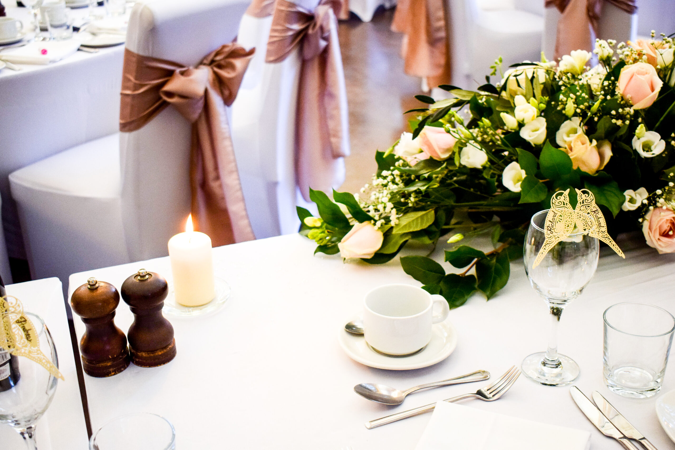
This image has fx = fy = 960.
Straight-line distance, the silver fork located at (479, 394) to the wooden pepper grinder located at (100, 329): 44.5 centimetres.
In the real scene, the wine glass located at (557, 293) and the white saucer located at (406, 362) are separated by 19.2 centimetres, point to point.
The silver spoon on table located at (401, 395) sits 108.1 centimetres from the camera.
The range from the camera to the silver fork located at (479, 394) is 108.8 centimetres.
Between the wine glass located at (557, 293) and the surface at (206, 300), the greater distance from the camera belongs to the surface at (206, 300).
